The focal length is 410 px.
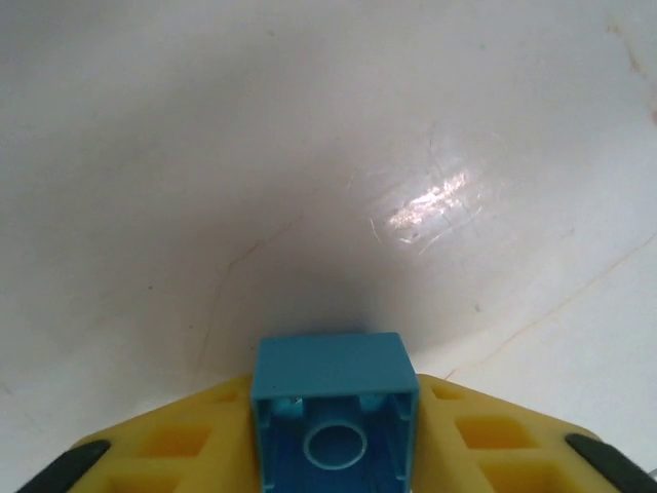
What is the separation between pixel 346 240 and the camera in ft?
0.297

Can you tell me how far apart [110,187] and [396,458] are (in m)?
0.080

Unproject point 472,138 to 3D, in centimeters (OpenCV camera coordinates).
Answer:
(3.1, -2.3, 8.7)

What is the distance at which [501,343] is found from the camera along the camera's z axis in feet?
0.357

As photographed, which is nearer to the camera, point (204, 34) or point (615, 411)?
point (204, 34)

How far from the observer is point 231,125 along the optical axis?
0.078 m

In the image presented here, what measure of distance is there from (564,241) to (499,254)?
1.8cm

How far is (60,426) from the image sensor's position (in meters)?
0.095

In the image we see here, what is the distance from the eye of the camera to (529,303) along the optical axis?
10.6cm

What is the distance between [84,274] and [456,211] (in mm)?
82

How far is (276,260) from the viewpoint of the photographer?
0.089 meters

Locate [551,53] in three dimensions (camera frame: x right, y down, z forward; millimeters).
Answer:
(47, -40, 84)

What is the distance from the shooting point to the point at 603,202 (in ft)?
0.324

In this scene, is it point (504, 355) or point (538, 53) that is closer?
point (538, 53)

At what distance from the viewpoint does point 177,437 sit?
7.1cm

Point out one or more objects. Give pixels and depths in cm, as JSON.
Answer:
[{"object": "table", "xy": [309, 154], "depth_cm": 8.2}, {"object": "blue lego", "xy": [332, 372], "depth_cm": 8.2}]

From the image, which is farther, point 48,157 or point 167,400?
point 167,400

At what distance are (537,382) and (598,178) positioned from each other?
0.060 metres
